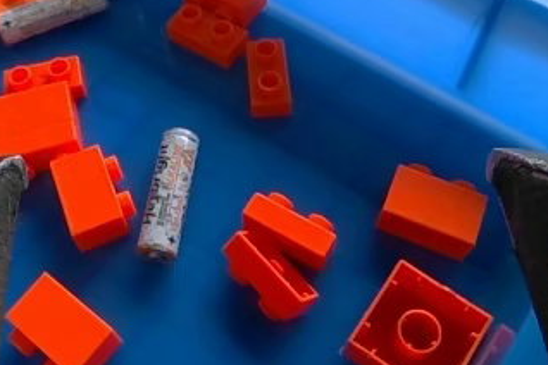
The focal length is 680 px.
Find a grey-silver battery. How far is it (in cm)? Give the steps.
Position in the image: (174, 167)
Opposite edges: (155, 259), (181, 127)
Apparent span = √((181 − 155)² + (259 − 127)²) = 135 px
Physical span ≈ 4.7 cm
Distance = focal length × physical span ÷ apparent span = 680 × 4.7 ÷ 135 = 23.7 cm
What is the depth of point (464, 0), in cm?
21.7
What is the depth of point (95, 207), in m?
0.222
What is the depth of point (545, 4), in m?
0.201
